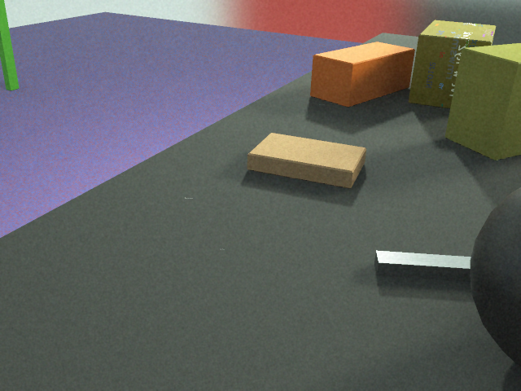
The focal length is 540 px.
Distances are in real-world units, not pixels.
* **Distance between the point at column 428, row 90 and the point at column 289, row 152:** 6.9 inches
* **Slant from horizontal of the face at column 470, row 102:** 90 deg
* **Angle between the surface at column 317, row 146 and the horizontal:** 0 deg
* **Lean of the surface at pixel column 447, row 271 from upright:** 1 deg
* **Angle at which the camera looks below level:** 27 deg
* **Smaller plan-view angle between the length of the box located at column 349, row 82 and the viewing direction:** 44 deg
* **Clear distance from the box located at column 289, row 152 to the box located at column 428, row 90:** 5.5 inches
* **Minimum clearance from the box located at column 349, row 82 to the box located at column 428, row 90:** 0.3 inches
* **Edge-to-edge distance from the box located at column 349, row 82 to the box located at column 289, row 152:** 4.1 inches
